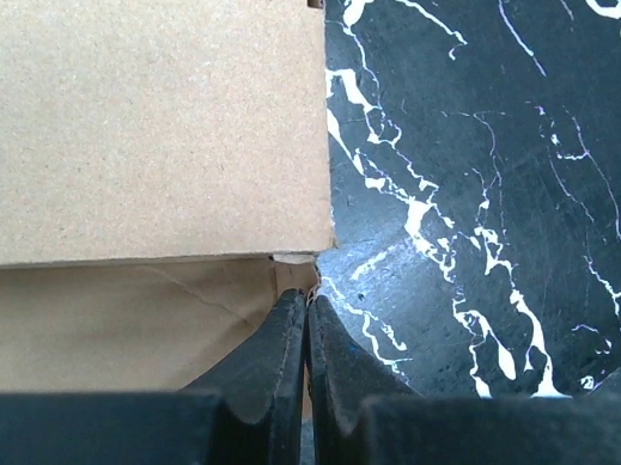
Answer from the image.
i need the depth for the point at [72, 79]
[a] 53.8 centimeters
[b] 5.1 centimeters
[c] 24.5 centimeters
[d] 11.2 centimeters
[d]
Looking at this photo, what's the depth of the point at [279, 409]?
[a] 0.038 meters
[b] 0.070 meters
[b]
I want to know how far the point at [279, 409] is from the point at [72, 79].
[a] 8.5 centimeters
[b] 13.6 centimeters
[a]
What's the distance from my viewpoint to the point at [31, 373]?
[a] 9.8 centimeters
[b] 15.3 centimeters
[b]
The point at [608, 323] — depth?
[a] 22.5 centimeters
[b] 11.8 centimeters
[a]
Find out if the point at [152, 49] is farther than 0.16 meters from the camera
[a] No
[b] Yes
[a]
